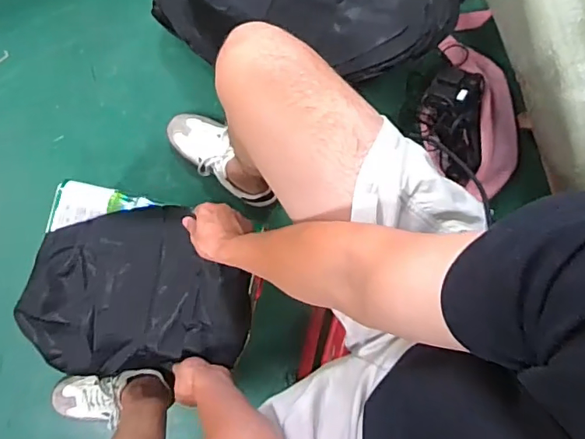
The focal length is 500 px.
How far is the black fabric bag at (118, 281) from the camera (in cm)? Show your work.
Edges: (14, 307), (252, 307)
Real size ≈ 36.9 cm
Size in the image = 252 - 14 = 238 px
Depth = focal length × real size / size in the image = 500 × 36.9 / 238 = 77.5 cm
